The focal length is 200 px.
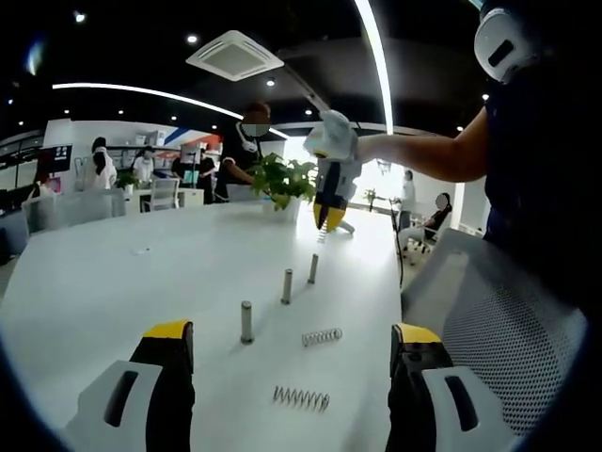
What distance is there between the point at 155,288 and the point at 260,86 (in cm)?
430.3

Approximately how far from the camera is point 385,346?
22.2 centimetres

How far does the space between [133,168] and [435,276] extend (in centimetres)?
434.1

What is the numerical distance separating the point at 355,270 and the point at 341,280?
73mm

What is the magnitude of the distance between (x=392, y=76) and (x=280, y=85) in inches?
85.57

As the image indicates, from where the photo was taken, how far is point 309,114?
446.2 cm

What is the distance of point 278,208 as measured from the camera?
92.9 cm

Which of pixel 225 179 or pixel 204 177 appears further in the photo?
pixel 204 177

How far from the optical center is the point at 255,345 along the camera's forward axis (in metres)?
0.213

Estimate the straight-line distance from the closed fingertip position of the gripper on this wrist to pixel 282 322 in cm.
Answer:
16.6

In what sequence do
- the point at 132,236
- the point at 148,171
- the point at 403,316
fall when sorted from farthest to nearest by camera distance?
the point at 148,171, the point at 132,236, the point at 403,316

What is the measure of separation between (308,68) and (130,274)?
373.0cm

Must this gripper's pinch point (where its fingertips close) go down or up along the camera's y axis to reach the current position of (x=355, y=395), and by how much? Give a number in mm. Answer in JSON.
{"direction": "down", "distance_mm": 108}

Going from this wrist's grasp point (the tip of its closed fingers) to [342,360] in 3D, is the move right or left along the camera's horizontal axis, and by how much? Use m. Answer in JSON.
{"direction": "right", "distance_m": 0.051}

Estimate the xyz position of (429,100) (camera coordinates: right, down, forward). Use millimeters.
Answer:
(2526, -2543, 2518)

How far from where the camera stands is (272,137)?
549.6 cm

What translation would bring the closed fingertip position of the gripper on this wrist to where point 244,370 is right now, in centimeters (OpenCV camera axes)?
(-6.0, 8.8, 5.6)

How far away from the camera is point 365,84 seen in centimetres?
276.9

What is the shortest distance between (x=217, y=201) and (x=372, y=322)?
159.4 cm

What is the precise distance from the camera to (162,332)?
0.073 metres

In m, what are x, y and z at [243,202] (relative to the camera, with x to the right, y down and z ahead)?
(-0.440, -0.251, 1.576)

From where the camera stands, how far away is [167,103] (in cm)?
326.2

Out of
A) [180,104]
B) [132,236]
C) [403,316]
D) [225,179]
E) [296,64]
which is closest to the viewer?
[403,316]

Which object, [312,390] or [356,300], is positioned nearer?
[312,390]

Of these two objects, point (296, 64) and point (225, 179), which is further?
point (296, 64)

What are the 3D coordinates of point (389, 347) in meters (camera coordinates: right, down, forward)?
(0.127, 0.156, 0.218)

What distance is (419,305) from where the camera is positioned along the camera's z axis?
0.973 ft
